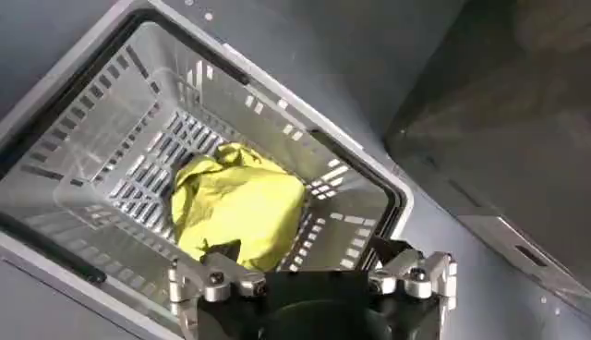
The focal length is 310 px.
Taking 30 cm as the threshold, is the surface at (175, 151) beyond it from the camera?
Yes

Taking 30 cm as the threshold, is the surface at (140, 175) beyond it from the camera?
Yes

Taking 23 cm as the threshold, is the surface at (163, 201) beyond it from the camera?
Yes

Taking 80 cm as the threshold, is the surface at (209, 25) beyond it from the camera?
No

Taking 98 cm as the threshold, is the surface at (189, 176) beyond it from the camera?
No

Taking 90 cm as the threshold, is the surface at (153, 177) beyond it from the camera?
No

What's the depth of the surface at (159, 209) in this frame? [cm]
45.4

